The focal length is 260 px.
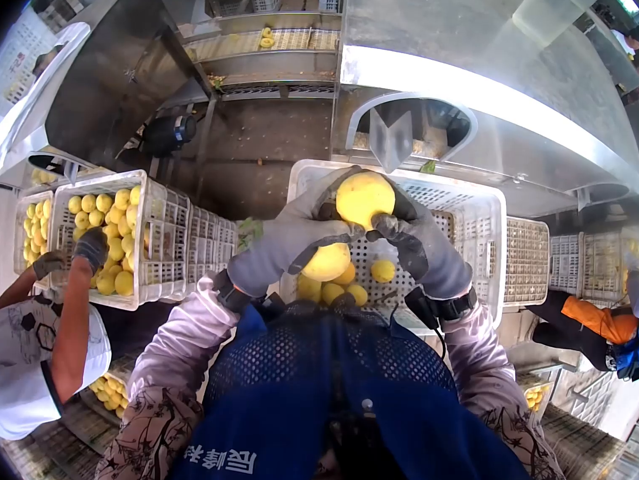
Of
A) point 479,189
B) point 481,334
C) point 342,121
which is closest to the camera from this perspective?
point 481,334

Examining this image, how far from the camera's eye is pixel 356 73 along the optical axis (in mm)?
259

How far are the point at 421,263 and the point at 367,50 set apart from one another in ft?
0.899

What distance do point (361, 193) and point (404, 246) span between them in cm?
8.5

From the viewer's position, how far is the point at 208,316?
0.295 m

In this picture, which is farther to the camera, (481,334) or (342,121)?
(342,121)

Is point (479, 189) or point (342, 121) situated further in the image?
point (479, 189)

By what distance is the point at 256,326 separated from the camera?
0.305 m

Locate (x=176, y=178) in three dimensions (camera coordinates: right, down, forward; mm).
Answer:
(-705, -301, 1107)

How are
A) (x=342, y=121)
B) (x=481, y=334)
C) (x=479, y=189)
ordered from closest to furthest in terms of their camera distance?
(x=481, y=334) → (x=342, y=121) → (x=479, y=189)

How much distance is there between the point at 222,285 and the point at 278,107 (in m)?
1.611

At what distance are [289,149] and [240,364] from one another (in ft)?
4.927

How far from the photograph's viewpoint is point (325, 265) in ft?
1.039

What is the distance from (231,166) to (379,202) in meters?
1.510

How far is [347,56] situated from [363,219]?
0.201m

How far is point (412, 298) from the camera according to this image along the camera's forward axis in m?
0.354

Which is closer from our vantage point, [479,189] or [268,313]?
[268,313]

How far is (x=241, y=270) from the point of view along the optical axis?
29.9cm

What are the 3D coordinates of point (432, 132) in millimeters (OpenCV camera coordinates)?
(229, -224, 464)

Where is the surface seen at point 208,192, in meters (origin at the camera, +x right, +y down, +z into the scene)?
(-0.777, -0.332, 1.673)

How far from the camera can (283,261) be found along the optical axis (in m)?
0.304

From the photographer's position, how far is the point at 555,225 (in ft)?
3.432

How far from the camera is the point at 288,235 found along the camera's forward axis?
0.301 metres
